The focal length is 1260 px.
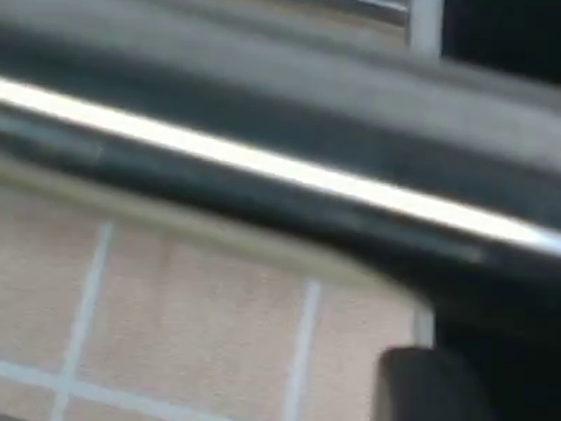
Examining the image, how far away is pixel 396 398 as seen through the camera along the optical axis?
0.357ft

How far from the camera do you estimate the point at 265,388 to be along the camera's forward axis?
27.8cm

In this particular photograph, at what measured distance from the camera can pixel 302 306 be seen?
0.286 m

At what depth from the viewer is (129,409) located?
0.890 ft

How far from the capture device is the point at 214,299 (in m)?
0.283

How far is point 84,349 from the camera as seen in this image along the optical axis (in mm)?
275
